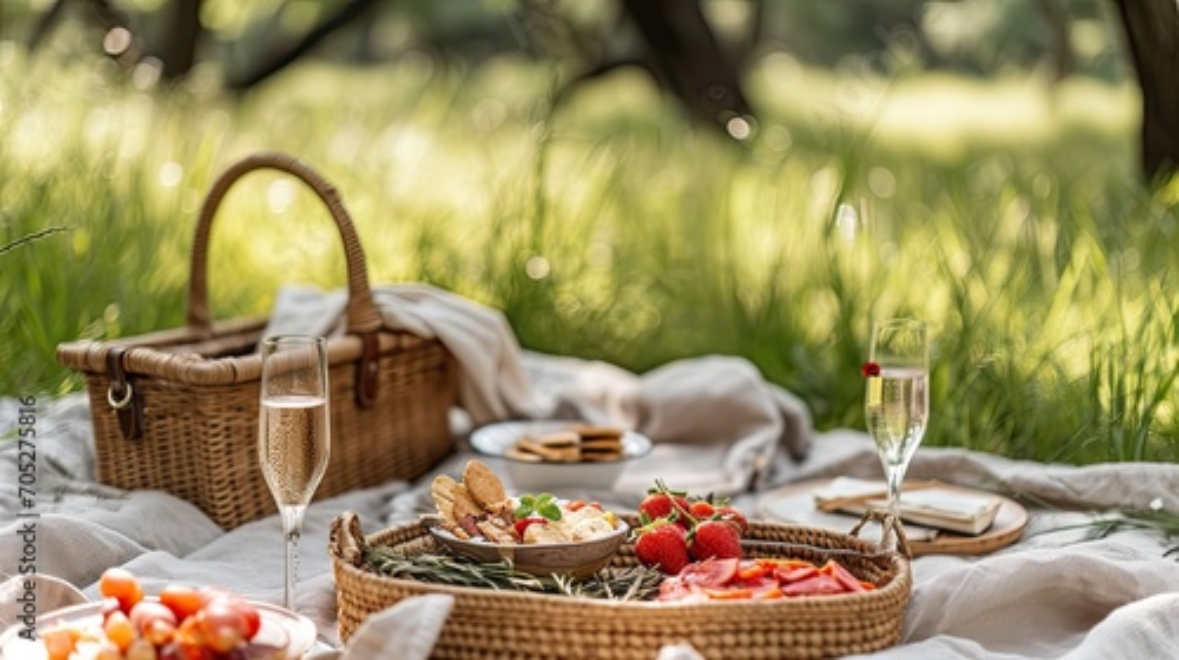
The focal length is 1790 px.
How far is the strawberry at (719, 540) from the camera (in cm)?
218.2
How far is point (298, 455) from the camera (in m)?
2.062
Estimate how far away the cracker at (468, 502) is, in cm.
223.6
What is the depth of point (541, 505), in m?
2.184
